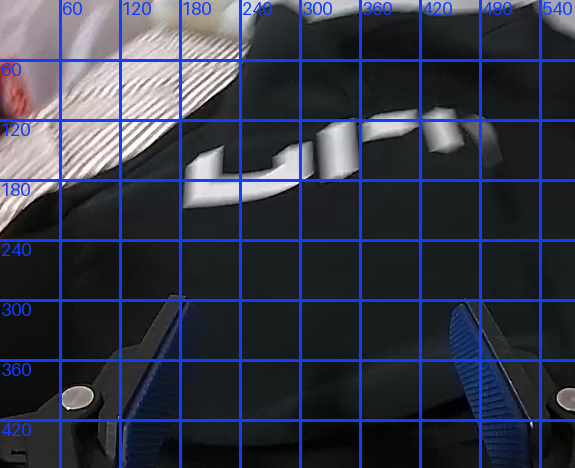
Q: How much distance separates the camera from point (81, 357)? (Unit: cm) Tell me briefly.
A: Looking through the camera, point (81, 357) is about 18.6cm away.
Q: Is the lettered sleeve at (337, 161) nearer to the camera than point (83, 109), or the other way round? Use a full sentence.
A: Out of point (83, 109) and the lettered sleeve at (337, 161), closest to the camera is the lettered sleeve at (337, 161).
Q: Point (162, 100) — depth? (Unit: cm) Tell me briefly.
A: The camera is separated from point (162, 100) by 35.7cm.
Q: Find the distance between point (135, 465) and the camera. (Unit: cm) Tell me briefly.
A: The camera sees point (135, 465) at a depth of 7.0cm.
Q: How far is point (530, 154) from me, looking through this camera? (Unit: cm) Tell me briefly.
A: The distance between the lens and point (530, 154) is 27.2cm.
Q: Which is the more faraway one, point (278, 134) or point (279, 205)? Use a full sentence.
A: As for point (278, 134) and point (279, 205), the farther away is point (278, 134).
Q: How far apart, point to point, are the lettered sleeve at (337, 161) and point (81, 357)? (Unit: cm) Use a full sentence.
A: The Euclidean distance from the lettered sleeve at (337, 161) to point (81, 357) measures 15.5cm.
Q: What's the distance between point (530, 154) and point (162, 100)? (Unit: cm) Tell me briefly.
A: distance from point (530, 154) to point (162, 100) is roughly 27.6cm
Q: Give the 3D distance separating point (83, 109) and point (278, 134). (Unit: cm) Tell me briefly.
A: Measured in 3D, the distance from point (83, 109) to point (278, 134) is 19.3cm.
